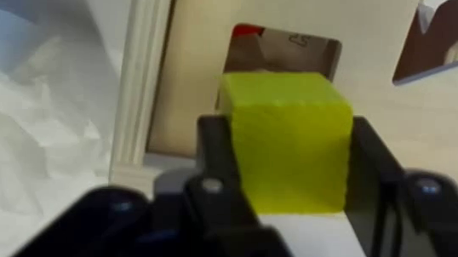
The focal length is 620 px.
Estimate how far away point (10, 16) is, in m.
0.29
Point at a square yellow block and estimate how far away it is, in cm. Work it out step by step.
Pixel: (285, 108)
Opposite edges: (286, 73), (286, 213)
Apparent size = 213 - 73 = 140 px
Actual size ≈ 3.7 cm
Depth = focal length · actual size / apparent size = 620 · 3.7 / 140 = 16.4 cm
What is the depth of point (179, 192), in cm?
13.3
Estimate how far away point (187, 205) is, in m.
0.12
